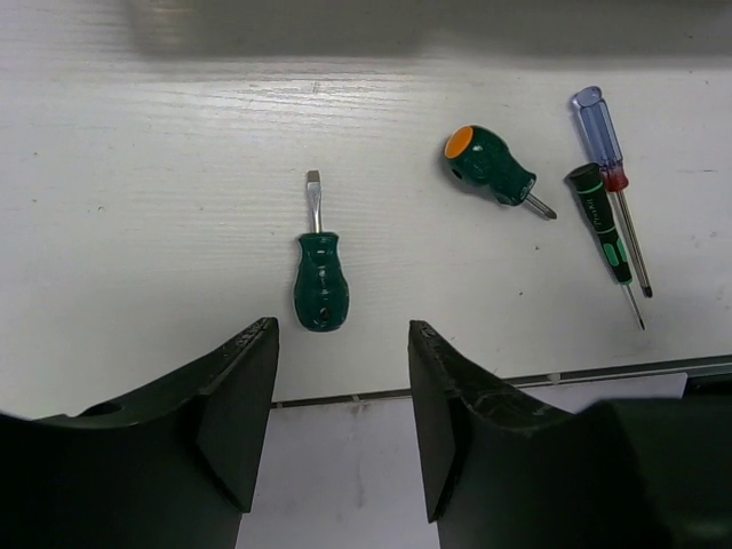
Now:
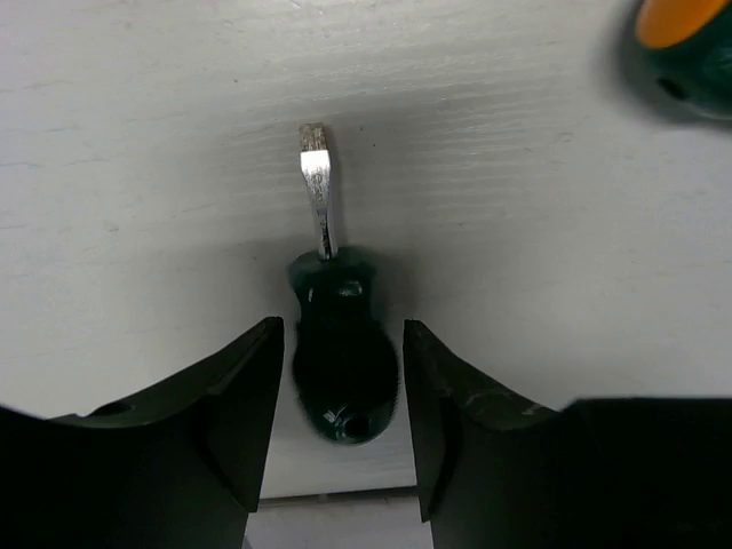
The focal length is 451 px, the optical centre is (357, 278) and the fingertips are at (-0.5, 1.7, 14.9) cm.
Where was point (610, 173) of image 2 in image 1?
[439, 211]
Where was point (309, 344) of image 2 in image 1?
[304, 275]
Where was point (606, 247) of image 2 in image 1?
[440, 246]
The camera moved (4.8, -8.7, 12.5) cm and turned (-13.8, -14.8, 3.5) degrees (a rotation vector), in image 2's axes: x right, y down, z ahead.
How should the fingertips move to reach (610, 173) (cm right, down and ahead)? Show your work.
Same point in image 1: (439, 211)
Lens distortion: small
Corrected for the turn = (439, 211) rotated by (13.8, 14.8, -3.5) degrees = (571, 71)
Parallax in y = 71 − 173 = -102 px
Pixels from centre = 71 − 278 = -207 px
Depth = (focal length × move down − pixels from centre × move ahead) ÷ parallax = (451 × (-8.7) − (-207) × 12.5) ÷ (-102) = (-3923.7 − (-2587.5)) ÷ (-102) = -1336.2 ÷ (-102) = 13.1 cm
Right of the camera = (x − centre x) × depth ÷ focal length = (610 − 357) × 13.1 ÷ 451 = 7.3 cm
Down from the camera = (y − centre y) × depth ÷ focal length = (173 − 278) × 13.1 ÷ 451 = -3.0 cm
From the fingertips = (right, down, depth) − fingertips = (7.3, -3.0, 13.1) − (-0.5, 1.7, 14.9) = (7.8, -4.7, -1.8) cm
Would the fingertips close on that exact spot? no
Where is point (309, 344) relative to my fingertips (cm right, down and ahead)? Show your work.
Same point in image 1: (304, 275)
Lens distortion: small
Corrected for the turn = (304, 275) rotated by (13.8, 14.8, -3.5) degrees = (418, 163)
Parallax in y = 163 − 344 = -181 px
Pixels from centre = 163 − 278 = -115 px
Depth = (focal length × move down − pixels from centre × move ahead) ÷ parallax = (451 × (-8.7) − (-115) × 12.5) ÷ (-181) = (-3923.7 − (-1437.5)) ÷ (-181) = -2486.2 ÷ (-181) = 13.7 cm
Right of the camera = (x − centre x) × depth ÷ focal length = (309 − 357) × 13.7 ÷ 451 = -1.5 cm
Down from the camera = (y − centre y) × depth ÷ focal length = (344 − 278) × 13.7 ÷ 451 = 2.0 cm
From the fingertips = (right, down, depth) − fingertips = (-1.5, 2.0, 13.7) − (-0.5, 1.7, 14.9) = (-1.0, 0.3, -1.2) cm
Would the fingertips close on that exact spot? yes
